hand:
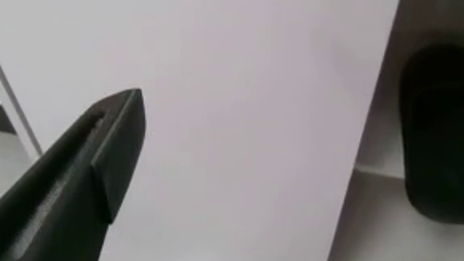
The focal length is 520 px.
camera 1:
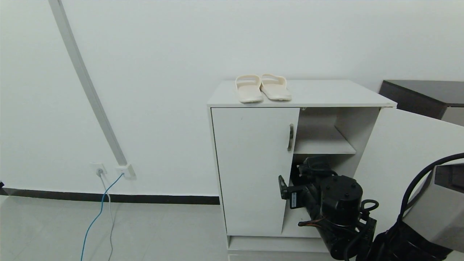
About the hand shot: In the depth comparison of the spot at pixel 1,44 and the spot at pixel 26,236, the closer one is the spot at pixel 26,236.
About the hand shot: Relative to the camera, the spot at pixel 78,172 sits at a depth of ninety-nine millimetres.
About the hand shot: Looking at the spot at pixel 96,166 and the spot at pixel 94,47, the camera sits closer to the spot at pixel 96,166.
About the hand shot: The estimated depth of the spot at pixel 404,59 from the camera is four hundred sixty-six millimetres.
